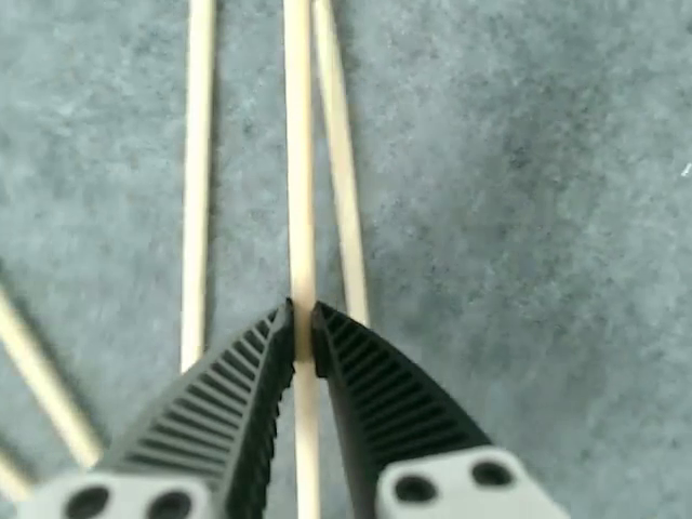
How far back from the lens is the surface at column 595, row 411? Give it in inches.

Looks like 6.6 inches.

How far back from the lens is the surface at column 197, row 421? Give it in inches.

Looks like 3.4 inches.

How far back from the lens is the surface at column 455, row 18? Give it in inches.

Looks like 5.3 inches.

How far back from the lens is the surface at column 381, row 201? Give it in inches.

Looks like 5.7 inches.

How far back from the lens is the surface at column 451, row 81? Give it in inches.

Looks like 5.4 inches.

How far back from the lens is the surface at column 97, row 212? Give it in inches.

Looks like 5.4 inches.

